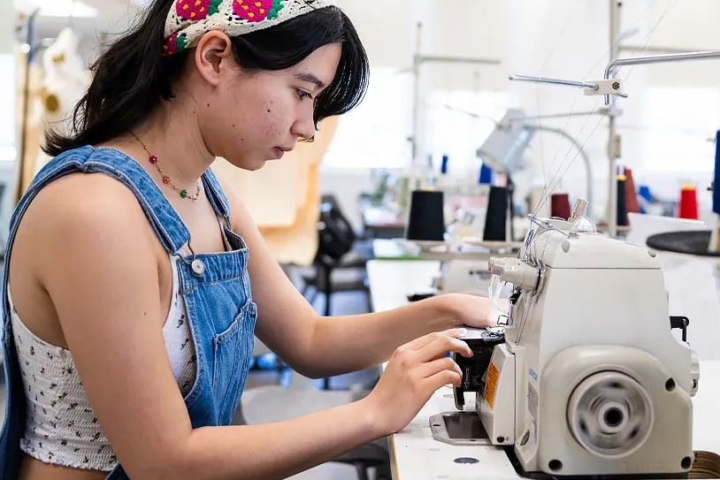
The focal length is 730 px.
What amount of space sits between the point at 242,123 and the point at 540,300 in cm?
43

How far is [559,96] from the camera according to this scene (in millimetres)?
1847

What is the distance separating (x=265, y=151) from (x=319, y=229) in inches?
127

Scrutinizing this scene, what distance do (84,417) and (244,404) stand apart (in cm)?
90

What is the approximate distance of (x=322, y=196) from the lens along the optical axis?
5568 mm

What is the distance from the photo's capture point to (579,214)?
3.19 ft

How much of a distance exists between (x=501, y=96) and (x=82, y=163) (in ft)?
22.1

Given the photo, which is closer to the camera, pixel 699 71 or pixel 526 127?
pixel 526 127

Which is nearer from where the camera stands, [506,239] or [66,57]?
[506,239]

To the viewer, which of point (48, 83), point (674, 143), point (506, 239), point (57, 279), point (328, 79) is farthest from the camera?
point (674, 143)

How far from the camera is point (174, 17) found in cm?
92

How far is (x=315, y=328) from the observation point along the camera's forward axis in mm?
1306

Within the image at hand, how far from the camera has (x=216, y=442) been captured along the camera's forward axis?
2.69ft

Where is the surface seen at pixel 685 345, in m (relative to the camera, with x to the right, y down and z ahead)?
(0.38, 0.12, 0.85)

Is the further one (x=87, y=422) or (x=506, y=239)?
(x=506, y=239)

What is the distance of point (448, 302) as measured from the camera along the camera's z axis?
120 cm

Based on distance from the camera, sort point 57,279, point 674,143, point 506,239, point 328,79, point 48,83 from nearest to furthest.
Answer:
1. point 57,279
2. point 328,79
3. point 506,239
4. point 48,83
5. point 674,143

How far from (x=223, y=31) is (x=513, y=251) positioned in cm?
152

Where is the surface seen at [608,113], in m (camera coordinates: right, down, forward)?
(0.57, -0.29, 1.66)

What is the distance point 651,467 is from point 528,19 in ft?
20.4

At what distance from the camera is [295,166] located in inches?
104

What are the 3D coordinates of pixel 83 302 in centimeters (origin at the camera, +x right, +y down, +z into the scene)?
(-29, 7, 77)

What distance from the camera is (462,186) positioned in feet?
11.4
